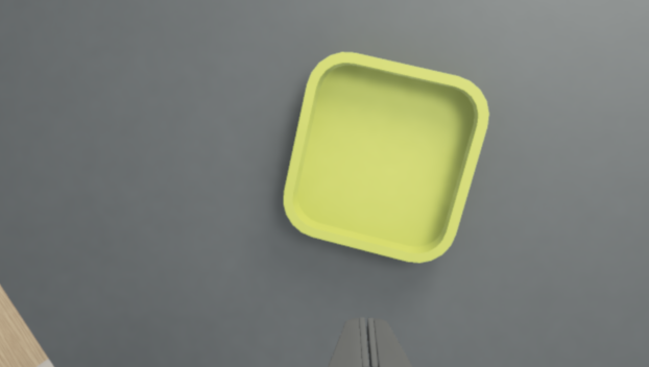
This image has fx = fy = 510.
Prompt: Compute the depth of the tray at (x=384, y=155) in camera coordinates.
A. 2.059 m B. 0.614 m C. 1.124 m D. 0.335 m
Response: D

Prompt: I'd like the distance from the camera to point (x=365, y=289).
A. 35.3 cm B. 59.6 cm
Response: A

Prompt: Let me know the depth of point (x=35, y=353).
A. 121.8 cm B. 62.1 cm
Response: A

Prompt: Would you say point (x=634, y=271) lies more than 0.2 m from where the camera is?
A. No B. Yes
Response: B

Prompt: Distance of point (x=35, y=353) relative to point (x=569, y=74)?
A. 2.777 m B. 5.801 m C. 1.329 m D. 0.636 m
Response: C

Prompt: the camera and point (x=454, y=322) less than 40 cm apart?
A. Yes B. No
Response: A

